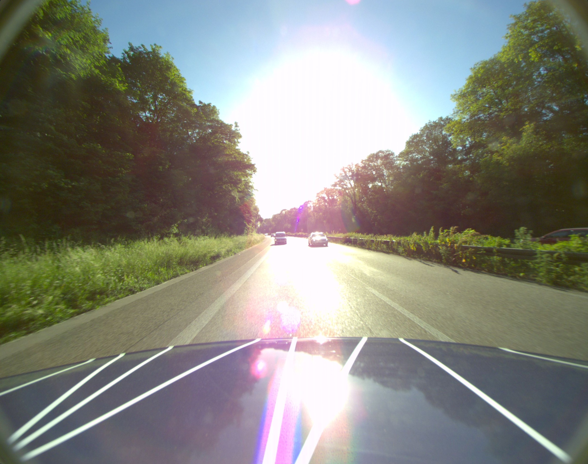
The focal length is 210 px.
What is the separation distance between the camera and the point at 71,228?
353 inches

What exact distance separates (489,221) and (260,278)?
99.1 ft

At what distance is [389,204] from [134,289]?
48.9 m

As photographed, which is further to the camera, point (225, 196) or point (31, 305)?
point (225, 196)

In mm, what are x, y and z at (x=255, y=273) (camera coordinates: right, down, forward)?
(-1749, 1703, 9002)

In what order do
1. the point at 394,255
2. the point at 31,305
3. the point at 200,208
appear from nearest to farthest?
the point at 31,305 < the point at 394,255 < the point at 200,208

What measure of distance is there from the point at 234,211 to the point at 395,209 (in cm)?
3087

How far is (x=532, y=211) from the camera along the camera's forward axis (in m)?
20.9

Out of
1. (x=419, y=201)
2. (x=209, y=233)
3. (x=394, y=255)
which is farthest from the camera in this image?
(x=419, y=201)

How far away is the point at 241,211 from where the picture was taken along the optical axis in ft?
115

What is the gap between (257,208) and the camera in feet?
149

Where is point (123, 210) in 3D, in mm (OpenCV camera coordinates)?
(-9111, -1246, 10953)

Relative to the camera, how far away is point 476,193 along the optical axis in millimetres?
24874

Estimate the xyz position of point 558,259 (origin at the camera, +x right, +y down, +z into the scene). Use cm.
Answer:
(646, 61, 506)

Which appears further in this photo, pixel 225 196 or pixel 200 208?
pixel 225 196

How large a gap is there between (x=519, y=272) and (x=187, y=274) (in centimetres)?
1173

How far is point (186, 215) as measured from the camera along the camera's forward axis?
61.4 ft

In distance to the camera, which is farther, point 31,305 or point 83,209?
point 83,209

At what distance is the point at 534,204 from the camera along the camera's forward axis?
19.0 m

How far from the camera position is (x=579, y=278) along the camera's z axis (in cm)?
485

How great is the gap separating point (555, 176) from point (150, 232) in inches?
1288

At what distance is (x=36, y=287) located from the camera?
426cm

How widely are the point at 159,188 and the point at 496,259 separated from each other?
62.8 ft
